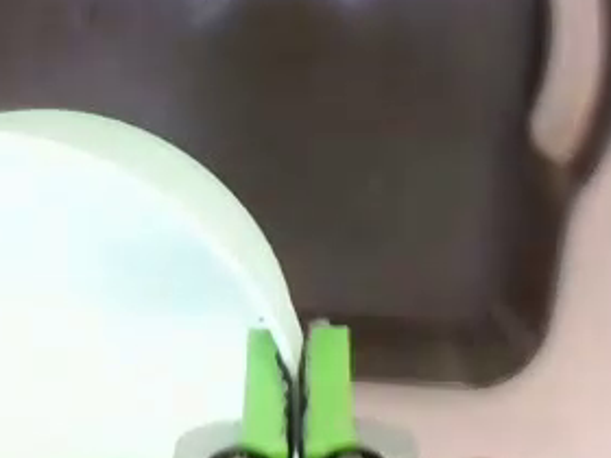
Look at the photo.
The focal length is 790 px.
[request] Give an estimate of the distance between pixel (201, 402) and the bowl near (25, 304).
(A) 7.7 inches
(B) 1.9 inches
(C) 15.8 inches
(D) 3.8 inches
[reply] (B)
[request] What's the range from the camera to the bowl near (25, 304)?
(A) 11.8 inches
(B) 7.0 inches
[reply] (B)
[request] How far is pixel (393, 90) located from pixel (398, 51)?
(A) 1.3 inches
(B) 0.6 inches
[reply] (B)
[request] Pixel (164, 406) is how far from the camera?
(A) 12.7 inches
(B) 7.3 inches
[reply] (B)
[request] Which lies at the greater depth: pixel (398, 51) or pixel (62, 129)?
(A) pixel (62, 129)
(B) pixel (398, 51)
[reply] (B)
